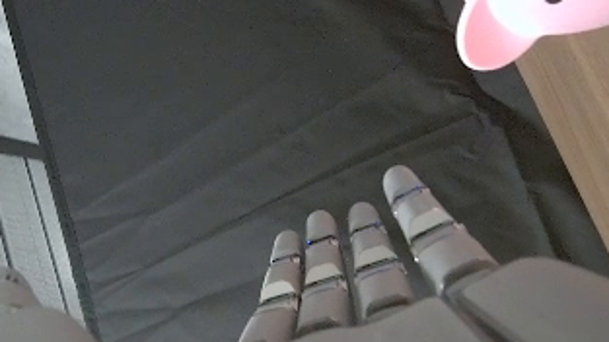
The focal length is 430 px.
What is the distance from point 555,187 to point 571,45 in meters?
0.194

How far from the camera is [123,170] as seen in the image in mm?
774

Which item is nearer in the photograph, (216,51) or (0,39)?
(216,51)

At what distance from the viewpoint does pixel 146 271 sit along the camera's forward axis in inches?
28.70

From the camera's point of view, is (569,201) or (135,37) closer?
(569,201)

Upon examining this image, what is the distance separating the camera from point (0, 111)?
1.436 m

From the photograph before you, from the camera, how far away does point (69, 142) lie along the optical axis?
821mm

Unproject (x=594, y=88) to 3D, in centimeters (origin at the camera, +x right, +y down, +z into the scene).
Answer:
(25.5, -6.4, 44.0)

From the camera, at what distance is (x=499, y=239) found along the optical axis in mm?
592

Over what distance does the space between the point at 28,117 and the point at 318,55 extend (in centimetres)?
133.3

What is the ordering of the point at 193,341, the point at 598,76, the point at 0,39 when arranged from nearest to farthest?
the point at 598,76 < the point at 193,341 < the point at 0,39

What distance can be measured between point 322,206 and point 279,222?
0.071m

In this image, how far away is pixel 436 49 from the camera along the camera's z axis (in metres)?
0.649

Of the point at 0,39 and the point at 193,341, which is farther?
the point at 0,39

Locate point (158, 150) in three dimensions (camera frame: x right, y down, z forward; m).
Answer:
(-0.264, -0.032, 0.757)

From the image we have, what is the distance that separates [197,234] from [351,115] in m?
0.304

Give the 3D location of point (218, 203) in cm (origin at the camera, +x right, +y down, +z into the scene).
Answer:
(-14.5, 5.1, 70.7)

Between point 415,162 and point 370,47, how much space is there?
169mm

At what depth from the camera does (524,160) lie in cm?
59.9

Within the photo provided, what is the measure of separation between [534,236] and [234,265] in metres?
0.417

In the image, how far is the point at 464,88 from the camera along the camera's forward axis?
63.1 centimetres

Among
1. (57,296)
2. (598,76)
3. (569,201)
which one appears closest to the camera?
(598,76)

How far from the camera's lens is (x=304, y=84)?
2.279 ft
